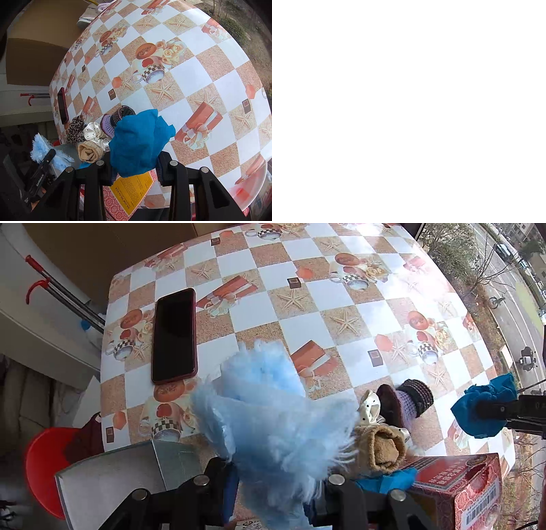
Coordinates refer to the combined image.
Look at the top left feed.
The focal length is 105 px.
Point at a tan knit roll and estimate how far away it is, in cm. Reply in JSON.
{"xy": [89, 152], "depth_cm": 19.7}
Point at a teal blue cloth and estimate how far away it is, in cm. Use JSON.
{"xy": [138, 144], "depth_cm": 8.0}
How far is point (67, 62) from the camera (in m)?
0.366
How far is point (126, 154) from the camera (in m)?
0.080
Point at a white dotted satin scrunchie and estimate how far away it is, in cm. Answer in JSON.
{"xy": [93, 133], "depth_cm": 22.4}
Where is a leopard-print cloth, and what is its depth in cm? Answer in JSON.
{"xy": [76, 130], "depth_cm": 29.1}
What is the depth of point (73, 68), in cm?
34.0
